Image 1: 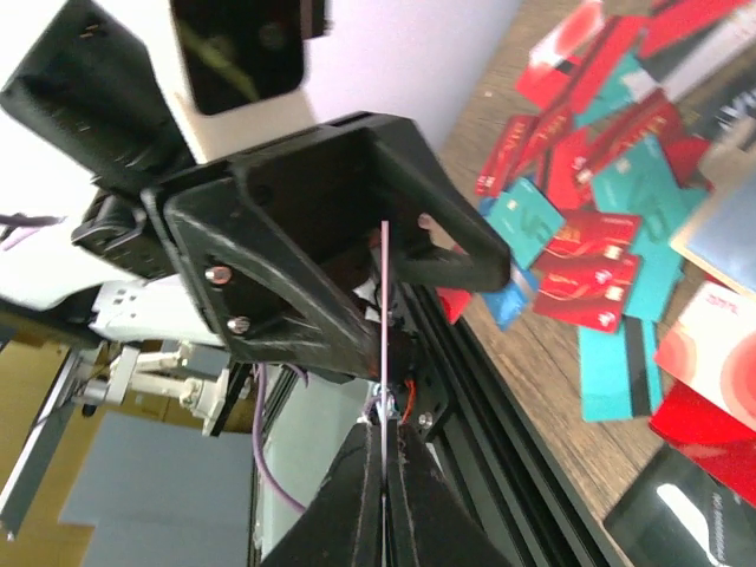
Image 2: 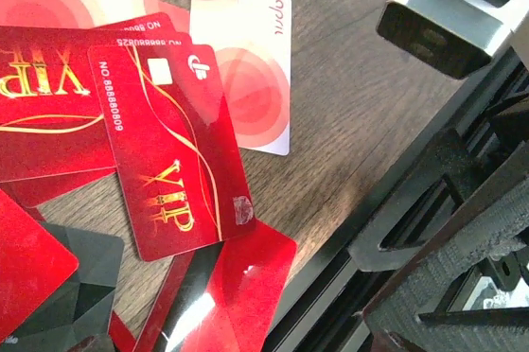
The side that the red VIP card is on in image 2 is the left.
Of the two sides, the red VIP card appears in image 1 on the right.
